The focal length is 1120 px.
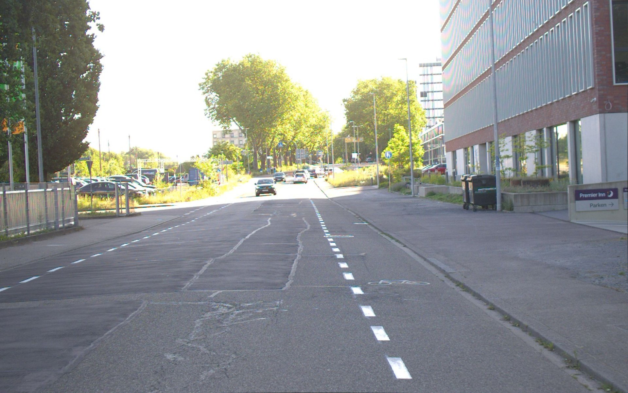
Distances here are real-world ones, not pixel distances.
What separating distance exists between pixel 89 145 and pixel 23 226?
22.3m

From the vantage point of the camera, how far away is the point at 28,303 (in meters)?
14.6

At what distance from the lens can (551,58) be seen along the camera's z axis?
48610mm

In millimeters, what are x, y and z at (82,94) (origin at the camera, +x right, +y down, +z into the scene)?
(-10905, -4624, 53212)

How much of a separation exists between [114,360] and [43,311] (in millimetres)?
4318

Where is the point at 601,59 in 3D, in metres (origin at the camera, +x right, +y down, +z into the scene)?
(10.06, -4.59, 39.00)

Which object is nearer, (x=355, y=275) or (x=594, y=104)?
(x=355, y=275)

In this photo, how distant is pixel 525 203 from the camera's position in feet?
126

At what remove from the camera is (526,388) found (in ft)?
26.9

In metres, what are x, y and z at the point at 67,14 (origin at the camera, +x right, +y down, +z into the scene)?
(-6.31, -4.55, 28.87)

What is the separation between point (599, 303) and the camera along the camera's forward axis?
41.1ft

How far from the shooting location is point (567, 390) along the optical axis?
809 centimetres

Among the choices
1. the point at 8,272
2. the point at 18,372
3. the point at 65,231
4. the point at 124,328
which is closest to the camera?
the point at 18,372

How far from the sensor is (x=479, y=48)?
256 feet

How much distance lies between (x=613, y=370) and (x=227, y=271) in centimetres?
967

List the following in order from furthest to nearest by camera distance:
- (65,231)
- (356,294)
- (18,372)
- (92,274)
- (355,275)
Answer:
(65,231) > (92,274) > (355,275) > (356,294) > (18,372)

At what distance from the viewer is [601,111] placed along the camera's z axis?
39.4 m

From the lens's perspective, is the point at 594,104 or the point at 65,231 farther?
the point at 594,104

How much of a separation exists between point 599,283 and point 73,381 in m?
8.42

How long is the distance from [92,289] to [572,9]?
3205 cm

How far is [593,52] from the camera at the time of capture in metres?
39.9

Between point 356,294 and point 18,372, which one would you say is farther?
point 356,294

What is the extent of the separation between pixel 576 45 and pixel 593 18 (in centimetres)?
350
